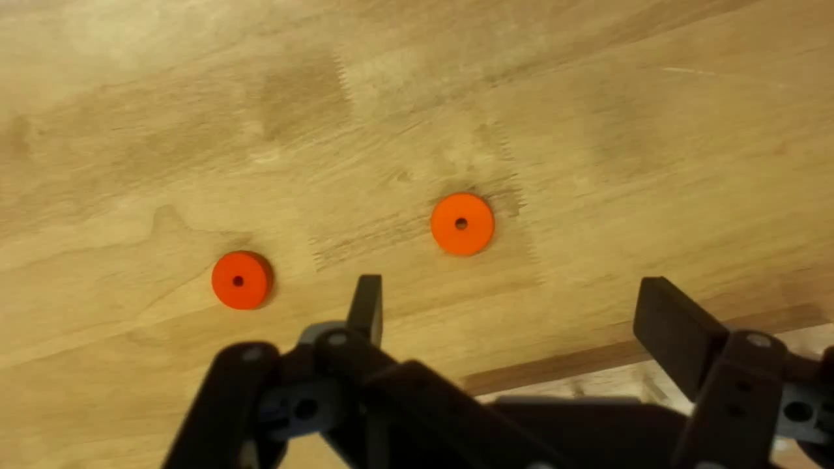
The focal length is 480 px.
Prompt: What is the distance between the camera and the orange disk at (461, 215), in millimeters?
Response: 280

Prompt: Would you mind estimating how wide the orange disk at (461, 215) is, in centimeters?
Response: 3.7

